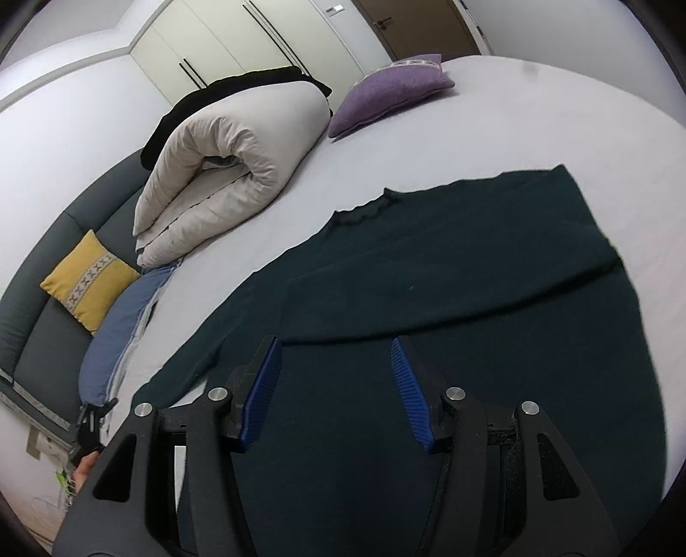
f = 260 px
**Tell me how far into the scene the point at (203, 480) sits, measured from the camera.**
43 millimetres

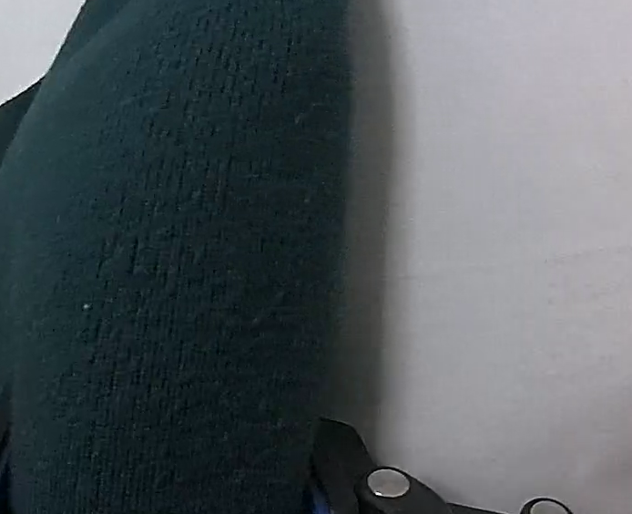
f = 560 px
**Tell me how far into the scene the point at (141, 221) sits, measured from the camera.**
88 millimetres

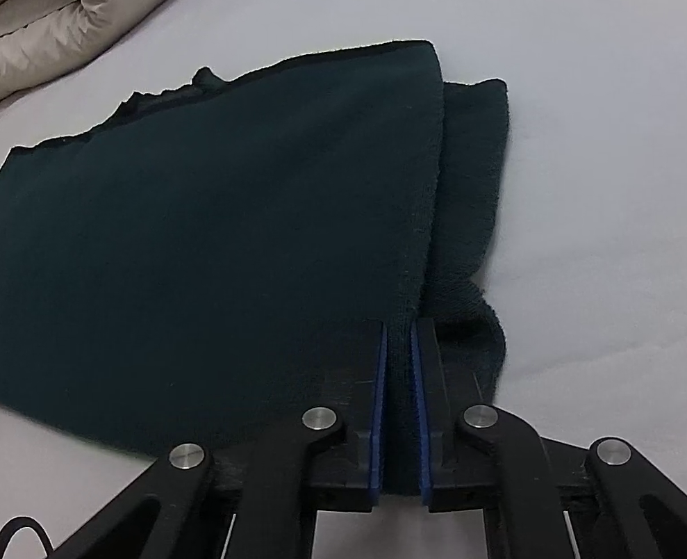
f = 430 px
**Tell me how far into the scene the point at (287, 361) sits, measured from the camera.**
158 millimetres

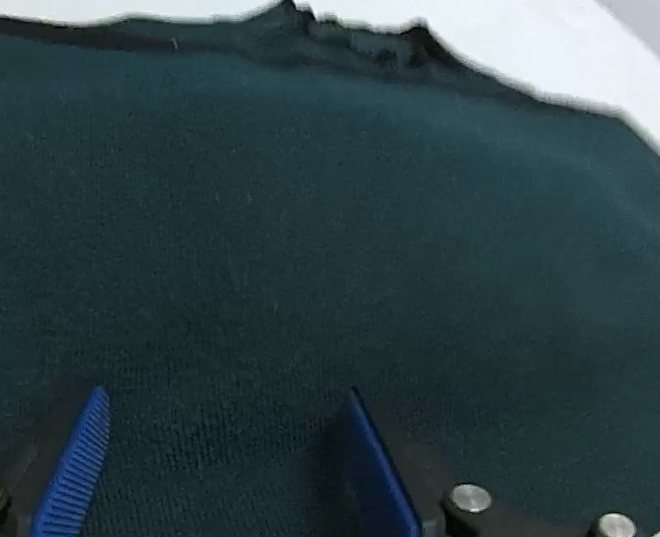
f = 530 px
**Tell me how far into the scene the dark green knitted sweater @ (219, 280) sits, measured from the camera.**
140 millimetres

